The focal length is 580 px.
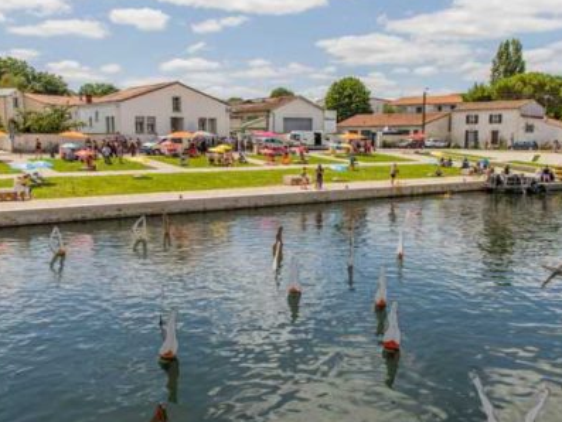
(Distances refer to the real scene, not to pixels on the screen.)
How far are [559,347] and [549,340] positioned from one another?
1.60 ft

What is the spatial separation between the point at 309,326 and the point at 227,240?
13787 mm

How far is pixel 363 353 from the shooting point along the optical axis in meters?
15.3

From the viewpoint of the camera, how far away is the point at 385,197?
159 feet

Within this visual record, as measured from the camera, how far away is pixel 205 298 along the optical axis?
65.8 feet

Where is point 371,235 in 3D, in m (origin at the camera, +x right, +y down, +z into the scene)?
(4.91, 1.35, 31.72)

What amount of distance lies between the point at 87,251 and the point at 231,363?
1499cm

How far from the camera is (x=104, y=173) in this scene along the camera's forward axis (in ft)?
154

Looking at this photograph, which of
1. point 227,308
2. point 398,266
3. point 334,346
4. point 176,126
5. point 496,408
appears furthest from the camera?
point 176,126

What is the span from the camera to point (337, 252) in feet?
90.1

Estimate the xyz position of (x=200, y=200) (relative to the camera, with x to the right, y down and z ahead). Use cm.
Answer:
(-548, -71, 3962)

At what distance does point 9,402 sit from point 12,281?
10.6 m

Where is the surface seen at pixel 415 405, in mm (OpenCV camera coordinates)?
(2883, 4176, 12530)

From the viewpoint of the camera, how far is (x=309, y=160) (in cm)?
6382

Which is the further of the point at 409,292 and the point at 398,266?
the point at 398,266

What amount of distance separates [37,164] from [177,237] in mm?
16561

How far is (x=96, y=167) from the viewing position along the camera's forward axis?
49758mm

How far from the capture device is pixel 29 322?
17654mm

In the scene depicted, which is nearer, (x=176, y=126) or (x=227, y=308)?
(x=227, y=308)

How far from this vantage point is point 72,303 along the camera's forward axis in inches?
764

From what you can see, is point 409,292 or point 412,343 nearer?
point 412,343

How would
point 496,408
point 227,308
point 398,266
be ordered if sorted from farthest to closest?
point 398,266, point 227,308, point 496,408

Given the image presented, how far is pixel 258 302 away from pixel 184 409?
24.3ft
